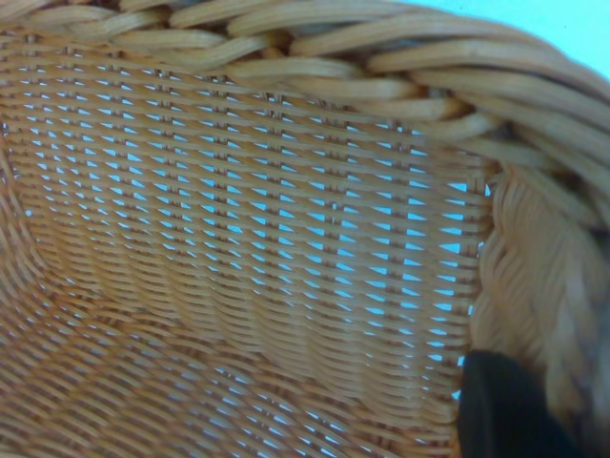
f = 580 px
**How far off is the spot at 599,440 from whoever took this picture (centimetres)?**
Maybe 10.8 cm.

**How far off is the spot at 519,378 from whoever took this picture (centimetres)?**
Maybe 10.9 cm.

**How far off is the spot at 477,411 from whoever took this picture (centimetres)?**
Maybe 11.0 cm.

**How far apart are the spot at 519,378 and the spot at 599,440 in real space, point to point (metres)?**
approx 0.018 m

